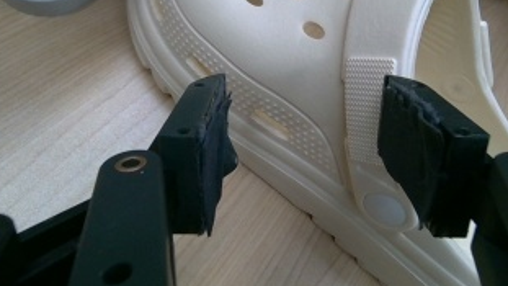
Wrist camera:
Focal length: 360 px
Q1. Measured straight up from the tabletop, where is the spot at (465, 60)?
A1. 0.064 m

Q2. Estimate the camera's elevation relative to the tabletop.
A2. 0.170 m

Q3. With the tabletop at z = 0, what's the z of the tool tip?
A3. 0.076 m

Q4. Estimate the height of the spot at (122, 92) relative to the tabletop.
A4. 0.000 m

